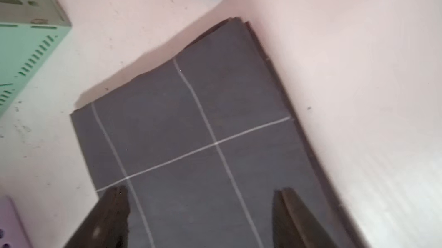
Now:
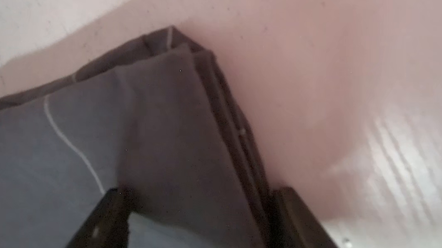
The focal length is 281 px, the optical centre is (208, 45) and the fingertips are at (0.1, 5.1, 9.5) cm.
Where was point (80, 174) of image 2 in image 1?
[187, 100]
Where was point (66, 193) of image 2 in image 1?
[179, 113]
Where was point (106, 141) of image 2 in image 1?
[205, 74]
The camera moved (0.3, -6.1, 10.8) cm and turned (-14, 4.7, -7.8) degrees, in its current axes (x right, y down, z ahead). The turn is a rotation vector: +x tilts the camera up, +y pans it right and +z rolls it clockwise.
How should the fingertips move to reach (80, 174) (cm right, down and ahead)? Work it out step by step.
Match in image 1: (187, 100)
Lens distortion: small
With the camera's turn undone = (187, 100) rotated by (14, -4.7, 7.8) degrees = (162, 26)
Disparity in y = 26 - 174 = -148 px
Pixels from centre = 26 - 45 = -19 px
Depth = (focal length * move down - pixels from centre * move ahead) / disparity = (281 * (-6.1) - (-19) * 10.8) / (-148) = (-1714.1 - (-205.2)) / (-148) = -1508.9 / (-148) = 10.2 cm
Right of the camera ~ -4.6 cm
Down from the camera ~ 4.3 cm
From the fingertips = (right, down, depth) - fingertips = (-4.6, 4.3, 10.2) - (0.1, 5.1, 9.5) = (-4.7, -0.8, 0.7) cm
Between the fingers? maybe
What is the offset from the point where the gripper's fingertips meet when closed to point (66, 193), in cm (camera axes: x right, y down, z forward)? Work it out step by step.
Match in image 1: (179, 113)
Lens distortion: small
With the camera's turn undone = (179, 113) rotated by (14, -4.7, 7.8) degrees = (152, 38)
Disparity in y = 38 - 193 = -155 px
Pixels from centre = 38 - 45 = -7 px
Depth = (focal length * move down - pixels from centre * move ahead) / disparity = (281 * (-6.1) - (-7) * 10.8) / (-155) = (-1714.1 - (-75.6)) / (-155) = -1638.5 / (-155) = 10.6 cm
Right of the camera ~ -5.4 cm
Down from the camera ~ 5.2 cm
From the fingertips = (right, down, depth) - fingertips = (-5.4, 5.2, 10.6) - (0.1, 5.1, 9.5) = (-5.5, 0.1, 1.1) cm
Between the fingers? no
